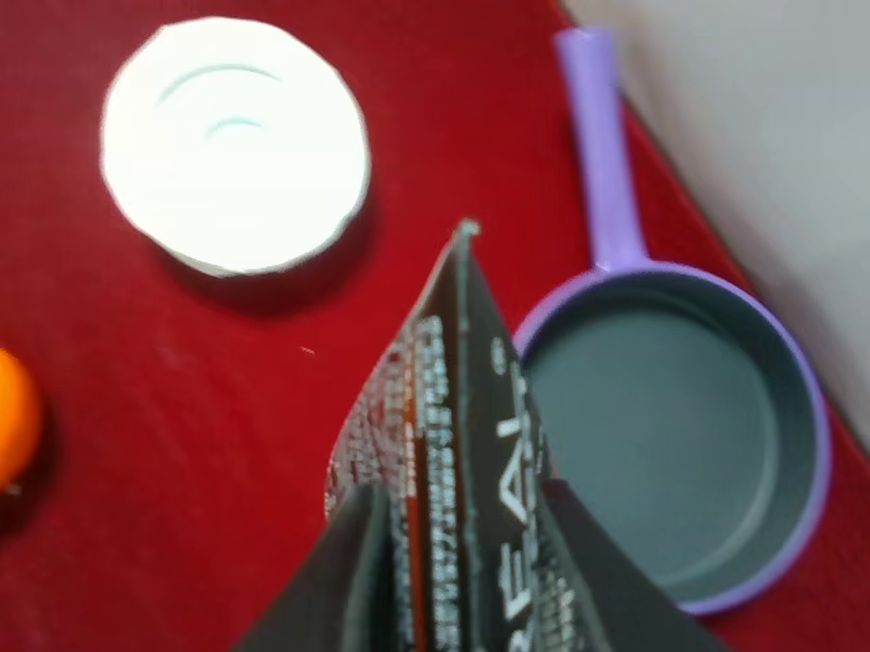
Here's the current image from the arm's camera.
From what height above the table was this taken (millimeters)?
The camera is at 376 mm.
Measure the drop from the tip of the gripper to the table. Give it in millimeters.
The tips are 254 mm up.
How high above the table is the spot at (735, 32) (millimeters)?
It's 82 mm up.
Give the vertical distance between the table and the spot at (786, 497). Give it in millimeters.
It's 18 mm up.
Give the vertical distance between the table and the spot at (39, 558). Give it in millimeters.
It's 0 mm up.
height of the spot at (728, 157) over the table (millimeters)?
It's 30 mm up.
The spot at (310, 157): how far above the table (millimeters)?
Its height is 30 mm.
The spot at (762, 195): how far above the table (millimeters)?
Its height is 35 mm.
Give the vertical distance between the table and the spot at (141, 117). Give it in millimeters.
It's 36 mm up.
